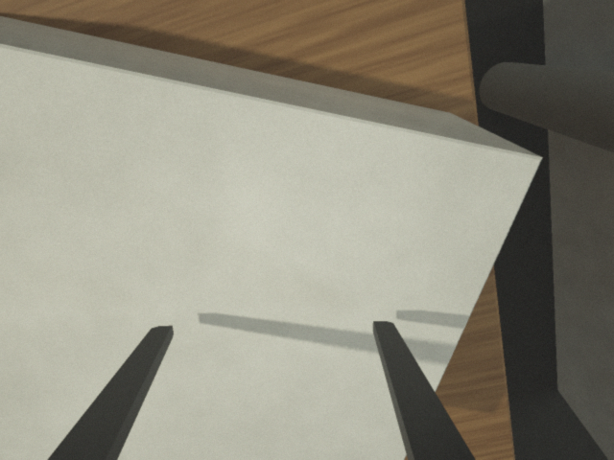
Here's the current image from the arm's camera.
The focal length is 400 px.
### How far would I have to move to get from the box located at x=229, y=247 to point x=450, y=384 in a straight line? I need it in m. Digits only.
0.209

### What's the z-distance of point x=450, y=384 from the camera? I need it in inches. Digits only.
10.6

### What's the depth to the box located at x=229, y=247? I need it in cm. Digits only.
13.0

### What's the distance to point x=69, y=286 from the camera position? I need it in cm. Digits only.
13.6

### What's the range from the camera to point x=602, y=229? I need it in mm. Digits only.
729

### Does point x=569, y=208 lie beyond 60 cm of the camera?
yes

